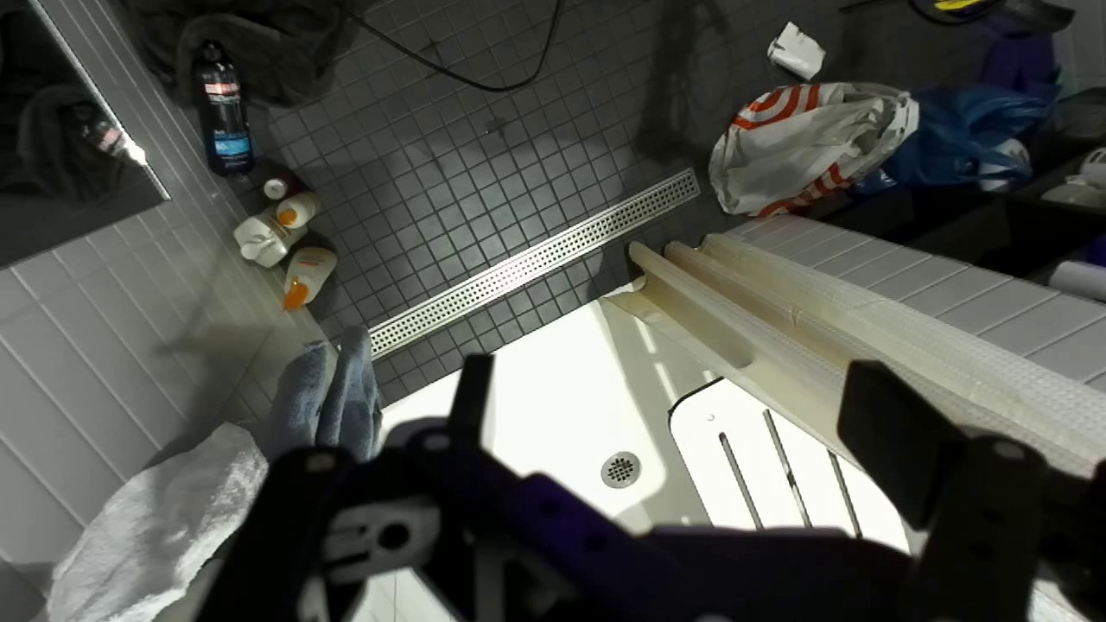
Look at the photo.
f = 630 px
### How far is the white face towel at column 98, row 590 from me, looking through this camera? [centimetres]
46.4

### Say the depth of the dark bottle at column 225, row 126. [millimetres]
1098

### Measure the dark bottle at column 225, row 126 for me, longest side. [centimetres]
23.3

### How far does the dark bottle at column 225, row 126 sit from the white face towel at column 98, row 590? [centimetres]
85.6

